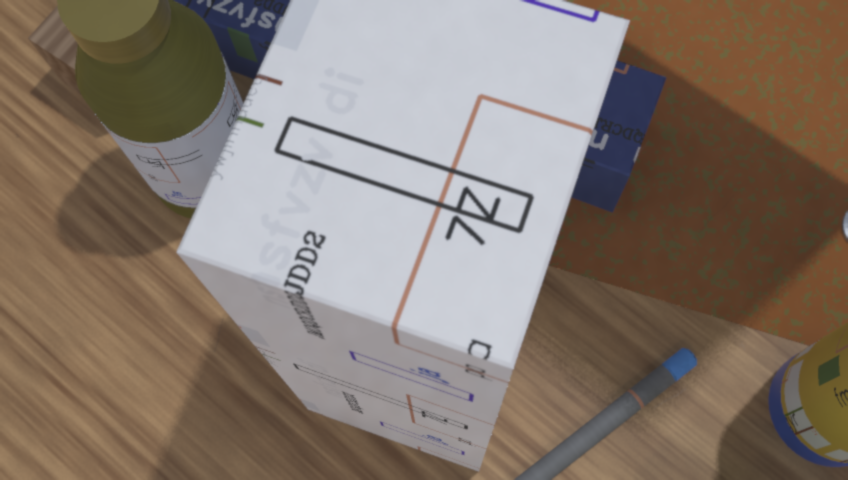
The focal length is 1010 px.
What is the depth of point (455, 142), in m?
0.20
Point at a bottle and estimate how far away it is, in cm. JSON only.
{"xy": [156, 89], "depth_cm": 31.5}
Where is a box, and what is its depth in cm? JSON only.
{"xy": [403, 202], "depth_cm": 19.7}
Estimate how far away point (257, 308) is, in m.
0.22
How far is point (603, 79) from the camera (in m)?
0.20
